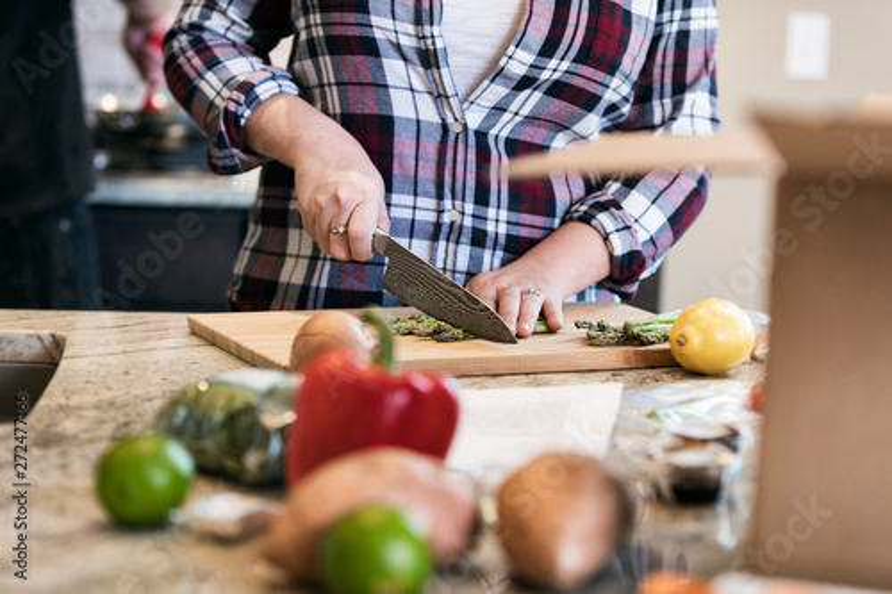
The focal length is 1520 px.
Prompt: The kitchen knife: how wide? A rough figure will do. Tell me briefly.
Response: Maybe 38 mm.

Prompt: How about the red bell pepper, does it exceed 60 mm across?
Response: yes

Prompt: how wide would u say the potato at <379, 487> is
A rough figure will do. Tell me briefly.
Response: Somewhere near 74 mm.

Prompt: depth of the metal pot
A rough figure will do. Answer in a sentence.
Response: That's 3174 mm.

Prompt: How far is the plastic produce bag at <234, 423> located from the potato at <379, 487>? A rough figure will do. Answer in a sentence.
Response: I get 170 mm.

